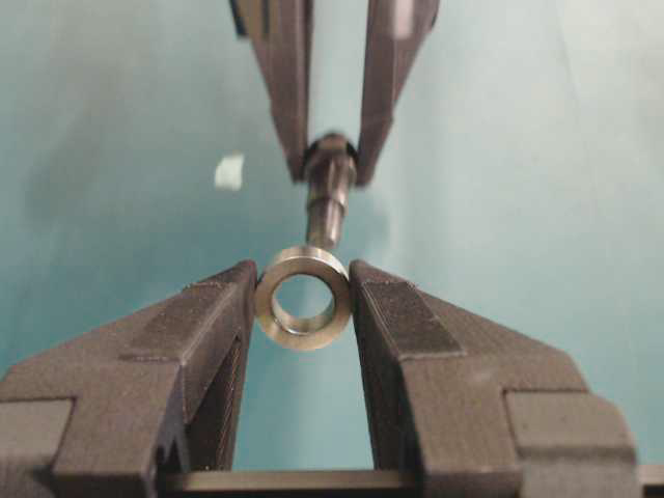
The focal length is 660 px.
What's the camera depth reading for pixel (32, 130)? I need it in inches. 10.6
How far back from the lens is pixel (528, 126)? I need it in inches. 11.9
Report the depth value at pixel (605, 186). I need it in inches. 11.8
Depth to pixel (142, 206), please. I need it in inches. 10.4
How far is pixel (628, 250) from me, looking through this camera? I need it in inches. 11.5
How far does the camera sit from pixel (598, 251)? I need it in inches. 11.4
What's the depth of pixel (488, 112) in this frame? I need it in inches. 11.9
